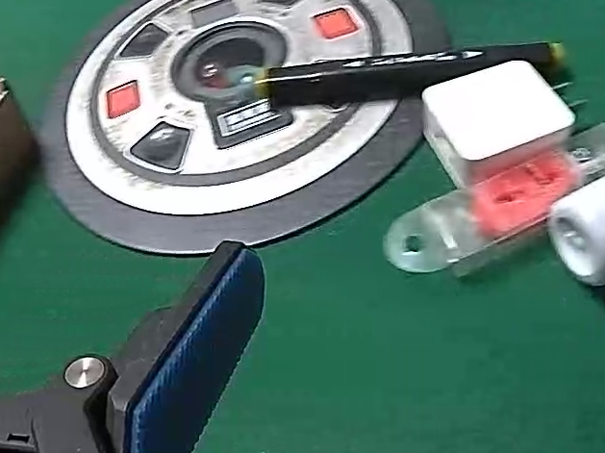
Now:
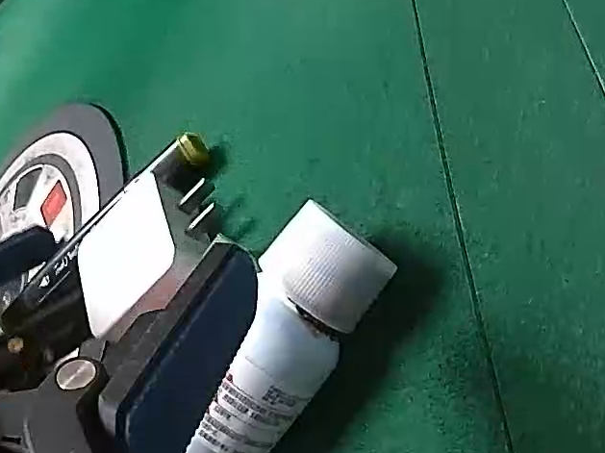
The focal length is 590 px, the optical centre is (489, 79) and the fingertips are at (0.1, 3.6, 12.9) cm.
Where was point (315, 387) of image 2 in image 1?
out of view
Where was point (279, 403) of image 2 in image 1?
out of view
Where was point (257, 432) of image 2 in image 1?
out of view
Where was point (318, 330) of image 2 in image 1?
out of view
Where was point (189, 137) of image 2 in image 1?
[557, 47]
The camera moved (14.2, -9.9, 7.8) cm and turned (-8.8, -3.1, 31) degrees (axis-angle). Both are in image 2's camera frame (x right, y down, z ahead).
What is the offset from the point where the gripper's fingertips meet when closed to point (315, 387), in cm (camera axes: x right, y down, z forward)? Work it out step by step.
Match in image 1: out of view, so can't triangulate
Depth by eye ≈ 13.2 cm
Right of the camera ≈ -4.4 cm
Down from the camera ≈ 7.9 cm
Offset = (right, down, depth) - fingertips = (-4.4, 7.9, 13.2) - (0.1, 3.6, 12.9) = (-4.5, 4.3, 0.3) cm
Would the fingertips close on that exact spot? no
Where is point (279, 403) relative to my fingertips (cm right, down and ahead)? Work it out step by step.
Match in image 1: out of view, so can't triangulate
Depth by eye ≈ 12.5 cm
Right of the camera ≈ -5.3 cm
Down from the camera ≈ 8.1 cm
Offset = (right, down, depth) - fingertips = (-5.3, 8.1, 12.5) - (0.1, 3.6, 12.9) = (-5.4, 4.5, -0.4) cm
Would the fingertips close on that exact spot? no
